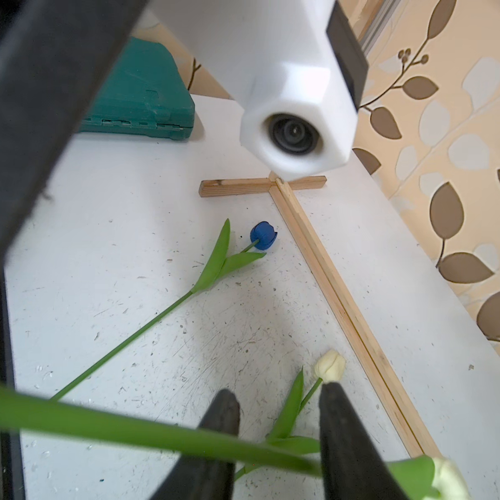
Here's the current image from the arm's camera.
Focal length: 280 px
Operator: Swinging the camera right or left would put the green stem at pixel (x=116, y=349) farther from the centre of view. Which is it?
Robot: Right.
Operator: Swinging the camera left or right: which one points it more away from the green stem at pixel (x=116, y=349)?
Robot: Right.
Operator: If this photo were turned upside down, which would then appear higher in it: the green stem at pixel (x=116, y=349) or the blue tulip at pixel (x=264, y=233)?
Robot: The green stem.
